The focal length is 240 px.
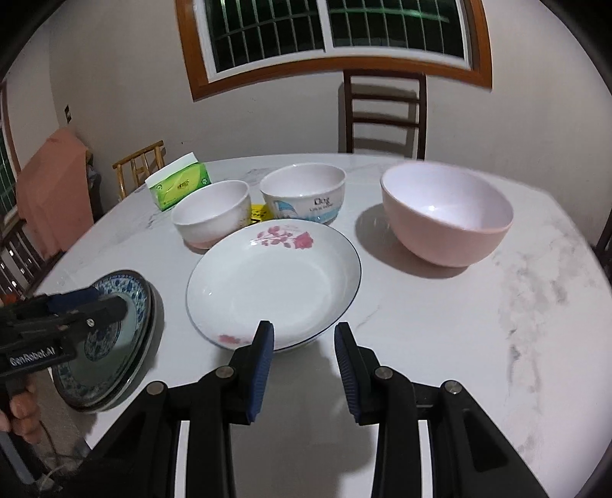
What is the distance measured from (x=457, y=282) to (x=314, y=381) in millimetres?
180

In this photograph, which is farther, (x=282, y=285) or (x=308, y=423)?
(x=282, y=285)

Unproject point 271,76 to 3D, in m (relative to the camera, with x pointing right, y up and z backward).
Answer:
(-0.149, 0.904, -0.851)

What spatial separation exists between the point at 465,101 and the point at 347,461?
125.0cm

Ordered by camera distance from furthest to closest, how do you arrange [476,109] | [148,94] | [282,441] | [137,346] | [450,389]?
[148,94] > [476,109] > [137,346] > [282,441] > [450,389]

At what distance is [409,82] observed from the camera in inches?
28.16

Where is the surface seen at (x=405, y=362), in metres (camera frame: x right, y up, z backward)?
(0.084, -0.079, -0.166)

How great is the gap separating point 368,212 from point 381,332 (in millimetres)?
194

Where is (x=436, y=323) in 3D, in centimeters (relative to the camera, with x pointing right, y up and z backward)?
(12.3, -5.4, -18.5)

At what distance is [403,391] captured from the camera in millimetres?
64

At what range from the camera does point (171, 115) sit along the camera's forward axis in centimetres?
108.6

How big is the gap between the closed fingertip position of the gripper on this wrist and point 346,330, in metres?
0.029

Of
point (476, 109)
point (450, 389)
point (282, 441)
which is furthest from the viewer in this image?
point (476, 109)

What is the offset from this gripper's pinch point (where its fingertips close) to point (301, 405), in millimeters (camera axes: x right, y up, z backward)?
(-1, -68, -24)

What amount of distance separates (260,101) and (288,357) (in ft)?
3.939

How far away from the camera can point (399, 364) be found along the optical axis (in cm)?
16.6

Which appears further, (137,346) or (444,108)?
(444,108)

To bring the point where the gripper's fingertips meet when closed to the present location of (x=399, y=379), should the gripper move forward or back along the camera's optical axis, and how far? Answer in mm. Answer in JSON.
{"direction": "back", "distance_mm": 58}

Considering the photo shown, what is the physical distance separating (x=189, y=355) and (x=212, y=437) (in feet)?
0.564

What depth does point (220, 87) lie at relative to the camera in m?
0.928

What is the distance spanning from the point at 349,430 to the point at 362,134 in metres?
1.142

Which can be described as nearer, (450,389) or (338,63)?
(450,389)

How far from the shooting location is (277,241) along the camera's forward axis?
28.3 cm

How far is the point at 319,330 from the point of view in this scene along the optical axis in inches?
7.19

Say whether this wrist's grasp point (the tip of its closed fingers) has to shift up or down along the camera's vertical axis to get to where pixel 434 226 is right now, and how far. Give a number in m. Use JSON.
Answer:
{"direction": "up", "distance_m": 0.067}

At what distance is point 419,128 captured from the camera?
2.491ft

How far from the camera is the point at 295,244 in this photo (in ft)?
0.906
